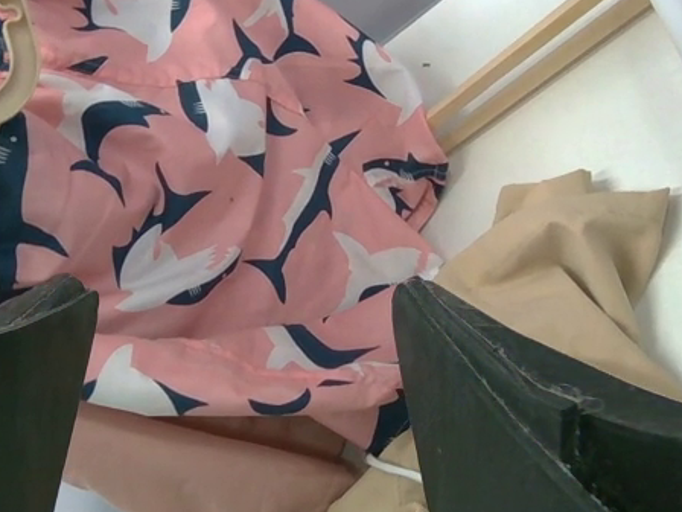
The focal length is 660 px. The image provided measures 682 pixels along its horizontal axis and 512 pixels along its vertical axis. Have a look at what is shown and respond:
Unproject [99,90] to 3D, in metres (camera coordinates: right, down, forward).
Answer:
(-0.158, -0.108, 0.407)

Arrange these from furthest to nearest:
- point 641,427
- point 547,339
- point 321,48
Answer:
point 321,48
point 547,339
point 641,427

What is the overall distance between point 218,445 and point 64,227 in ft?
0.589

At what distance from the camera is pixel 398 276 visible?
556 mm

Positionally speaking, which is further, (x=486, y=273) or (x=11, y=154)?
(x=486, y=273)

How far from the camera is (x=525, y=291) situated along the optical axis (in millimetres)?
435

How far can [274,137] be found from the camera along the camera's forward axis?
1.665 feet

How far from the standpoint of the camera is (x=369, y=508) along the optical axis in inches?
18.57

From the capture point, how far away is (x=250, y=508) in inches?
18.33

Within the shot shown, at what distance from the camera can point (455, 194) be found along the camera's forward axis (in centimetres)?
57.0

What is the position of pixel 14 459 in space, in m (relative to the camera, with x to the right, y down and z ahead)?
(-0.051, 0.032, 0.098)

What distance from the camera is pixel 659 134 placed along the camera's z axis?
0.449m

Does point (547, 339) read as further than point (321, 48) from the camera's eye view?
No

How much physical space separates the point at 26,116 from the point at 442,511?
1.122 ft

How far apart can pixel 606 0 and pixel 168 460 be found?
446 millimetres

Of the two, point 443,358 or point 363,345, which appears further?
point 363,345

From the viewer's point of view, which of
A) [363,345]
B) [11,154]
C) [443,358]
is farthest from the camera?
[363,345]

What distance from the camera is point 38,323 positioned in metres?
0.107

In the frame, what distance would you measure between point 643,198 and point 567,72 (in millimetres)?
146

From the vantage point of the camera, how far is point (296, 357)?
472 mm

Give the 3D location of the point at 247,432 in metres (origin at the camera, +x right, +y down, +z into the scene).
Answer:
(-0.067, 0.123, 0.466)

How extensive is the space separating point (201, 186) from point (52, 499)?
336 millimetres

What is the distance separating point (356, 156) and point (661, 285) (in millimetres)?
265
